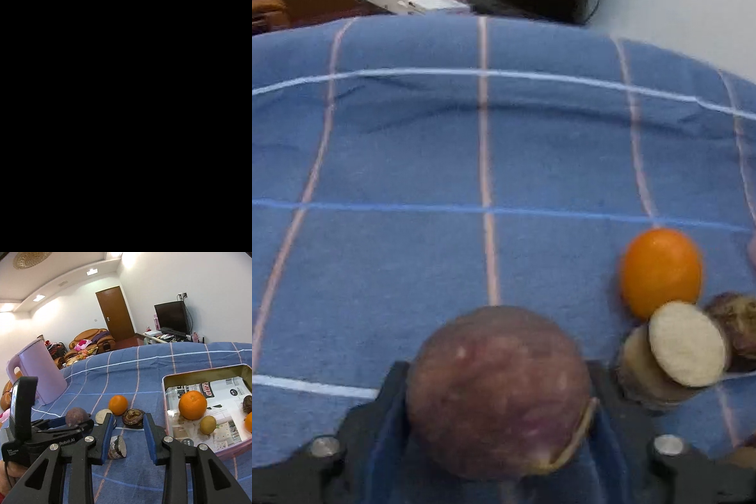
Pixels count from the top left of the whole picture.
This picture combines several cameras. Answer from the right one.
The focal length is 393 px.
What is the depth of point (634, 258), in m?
0.148
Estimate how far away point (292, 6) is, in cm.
276.7
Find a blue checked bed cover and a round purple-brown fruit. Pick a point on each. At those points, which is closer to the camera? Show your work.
Blue checked bed cover: at (378, 140), depth ≈ 20.0 cm
Round purple-brown fruit: at (498, 389), depth ≈ 8.4 cm
Depths: 8.4 < 20.0
Closer: round purple-brown fruit
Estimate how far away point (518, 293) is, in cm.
15.7
